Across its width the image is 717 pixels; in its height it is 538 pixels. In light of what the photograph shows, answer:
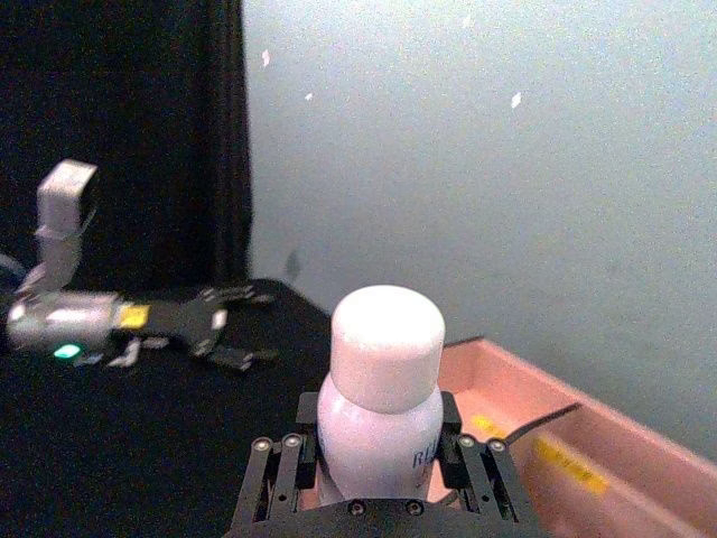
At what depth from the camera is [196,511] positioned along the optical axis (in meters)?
0.378

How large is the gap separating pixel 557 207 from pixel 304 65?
1.818 feet

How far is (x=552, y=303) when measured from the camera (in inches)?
17.40

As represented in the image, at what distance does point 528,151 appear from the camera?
1.455 feet

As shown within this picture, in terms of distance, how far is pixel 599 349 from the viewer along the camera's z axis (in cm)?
40.7

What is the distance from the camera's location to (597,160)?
1.270 ft

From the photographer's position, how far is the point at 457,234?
0.538m

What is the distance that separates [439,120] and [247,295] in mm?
309

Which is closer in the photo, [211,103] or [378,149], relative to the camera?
[378,149]

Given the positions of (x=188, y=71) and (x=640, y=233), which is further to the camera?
(x=188, y=71)

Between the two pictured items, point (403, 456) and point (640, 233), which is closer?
point (403, 456)

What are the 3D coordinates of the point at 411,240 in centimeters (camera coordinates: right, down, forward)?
(7.6, -3.9, 60.9)

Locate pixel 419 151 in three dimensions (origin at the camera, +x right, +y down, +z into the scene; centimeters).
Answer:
(8.2, -15.2, 57.4)

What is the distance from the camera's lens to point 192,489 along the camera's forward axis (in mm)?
400

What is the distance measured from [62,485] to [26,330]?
0.479 ft

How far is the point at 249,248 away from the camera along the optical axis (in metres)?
1.121

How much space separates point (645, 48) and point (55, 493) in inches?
24.32

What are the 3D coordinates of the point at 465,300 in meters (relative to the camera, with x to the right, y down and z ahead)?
(0.133, 0.039, 0.538)

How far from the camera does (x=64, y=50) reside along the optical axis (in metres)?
0.807

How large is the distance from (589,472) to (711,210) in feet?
0.698

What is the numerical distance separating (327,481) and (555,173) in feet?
1.247

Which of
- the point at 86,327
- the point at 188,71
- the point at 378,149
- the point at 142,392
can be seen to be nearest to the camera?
the point at 86,327

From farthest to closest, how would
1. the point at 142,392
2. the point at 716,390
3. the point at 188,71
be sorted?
1. the point at 188,71
2. the point at 142,392
3. the point at 716,390
